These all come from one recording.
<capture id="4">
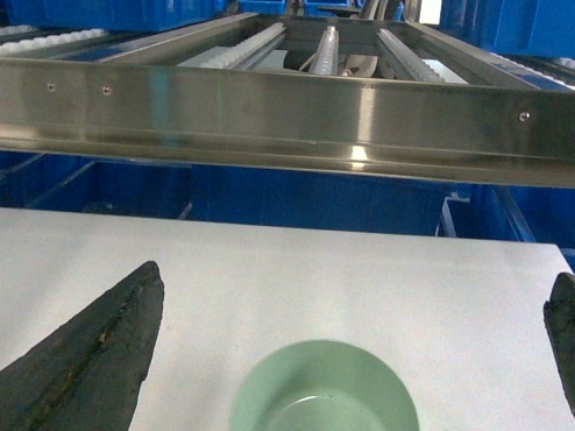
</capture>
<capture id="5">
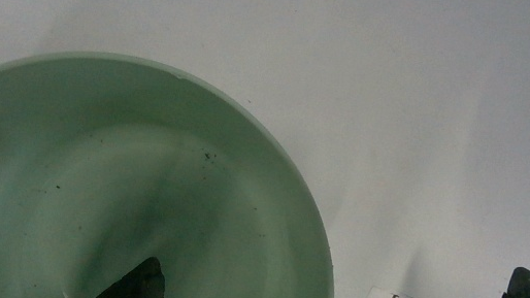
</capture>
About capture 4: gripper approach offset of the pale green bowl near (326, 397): 5.6 inches
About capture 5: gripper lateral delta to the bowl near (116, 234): 2.8 inches left
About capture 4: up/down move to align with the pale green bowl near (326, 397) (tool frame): 9.7 inches down
